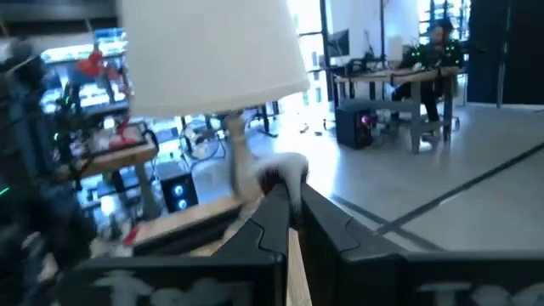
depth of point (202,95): 0.3 m
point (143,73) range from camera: 0.3 m
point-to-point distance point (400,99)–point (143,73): 3.3 m
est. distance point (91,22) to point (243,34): 4.4 m
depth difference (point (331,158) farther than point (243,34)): 2.9 m
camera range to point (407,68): 3.1 m
